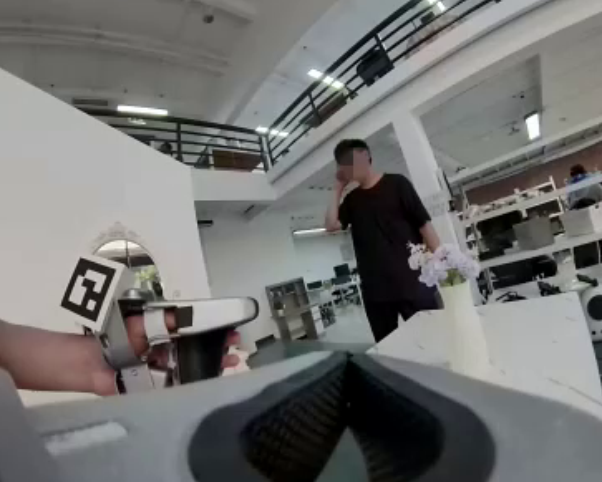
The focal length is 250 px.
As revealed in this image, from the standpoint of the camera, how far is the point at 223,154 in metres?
4.126

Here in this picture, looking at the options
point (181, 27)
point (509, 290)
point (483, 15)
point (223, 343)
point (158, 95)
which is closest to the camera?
point (223, 343)

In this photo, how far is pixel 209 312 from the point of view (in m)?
0.239

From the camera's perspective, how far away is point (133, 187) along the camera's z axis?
60.23 inches

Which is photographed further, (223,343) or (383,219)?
(383,219)

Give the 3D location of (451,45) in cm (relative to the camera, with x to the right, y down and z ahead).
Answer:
(129.2, -178.5, 163.2)

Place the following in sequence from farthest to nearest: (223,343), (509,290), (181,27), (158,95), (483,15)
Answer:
(158,95)
(181,27)
(509,290)
(483,15)
(223,343)

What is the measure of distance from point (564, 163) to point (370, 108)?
5.548 meters

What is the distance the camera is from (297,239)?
19.103 feet

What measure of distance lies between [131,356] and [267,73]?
540.6cm

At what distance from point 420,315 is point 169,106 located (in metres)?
7.641

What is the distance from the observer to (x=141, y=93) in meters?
5.441

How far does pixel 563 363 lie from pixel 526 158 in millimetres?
2627

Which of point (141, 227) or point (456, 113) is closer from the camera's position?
point (141, 227)

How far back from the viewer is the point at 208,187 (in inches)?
138.40

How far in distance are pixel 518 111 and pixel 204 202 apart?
16.079 feet

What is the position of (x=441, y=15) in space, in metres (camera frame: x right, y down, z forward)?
(1.433, -2.491, 1.870)

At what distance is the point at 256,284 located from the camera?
5.030 m

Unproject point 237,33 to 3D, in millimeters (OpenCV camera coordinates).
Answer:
(-1506, -4356, 4440)

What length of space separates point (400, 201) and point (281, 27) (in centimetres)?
455.7

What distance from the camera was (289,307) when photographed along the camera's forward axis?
5.211m

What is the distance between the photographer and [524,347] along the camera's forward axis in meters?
0.473

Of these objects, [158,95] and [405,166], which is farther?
[158,95]
